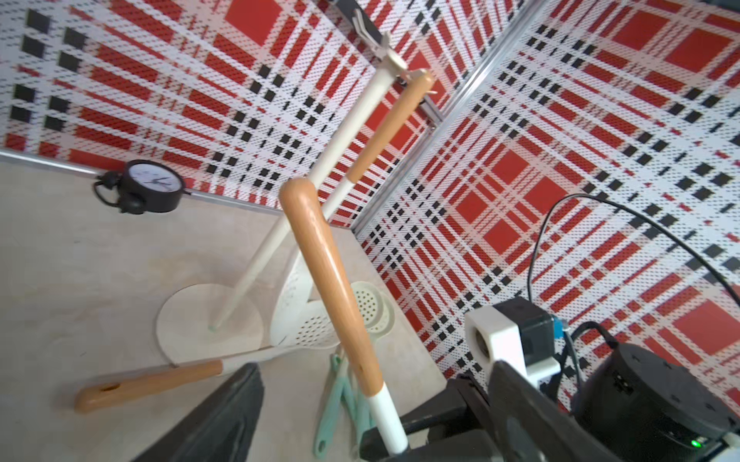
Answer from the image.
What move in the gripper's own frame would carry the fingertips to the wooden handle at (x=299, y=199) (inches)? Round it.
Left: 1 inch / up: 2 inches / forward: 2 inches

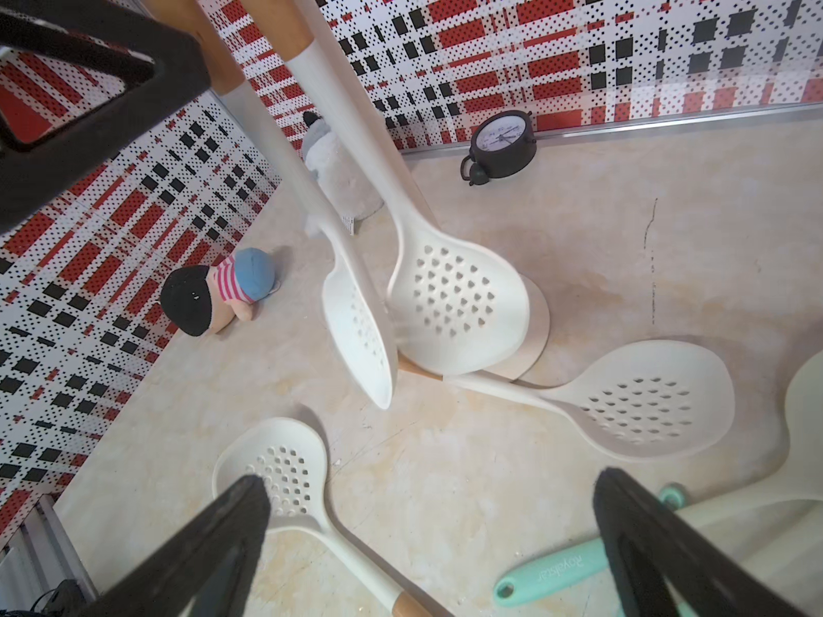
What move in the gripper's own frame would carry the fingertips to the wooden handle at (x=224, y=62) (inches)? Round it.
Left: 3 inches / up: 4 inches / forward: 4 inches

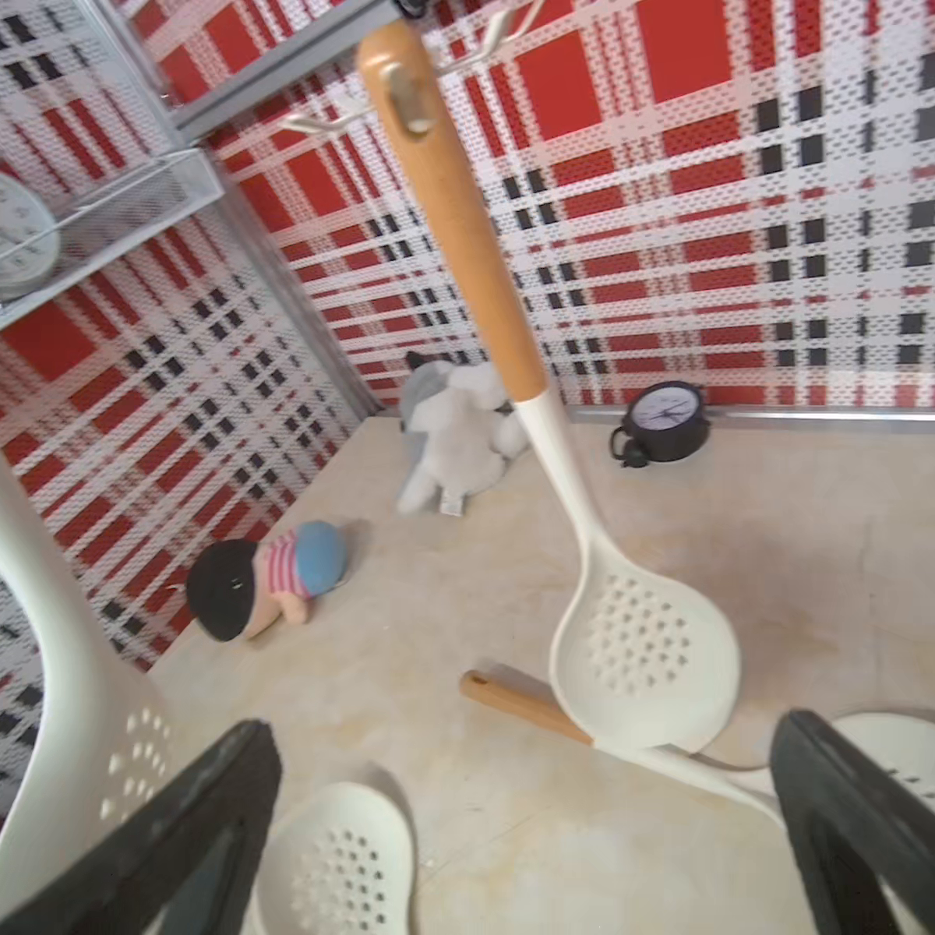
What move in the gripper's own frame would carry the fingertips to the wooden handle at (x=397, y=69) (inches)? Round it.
Left: 1 inch / up: 5 inches / forward: 5 inches

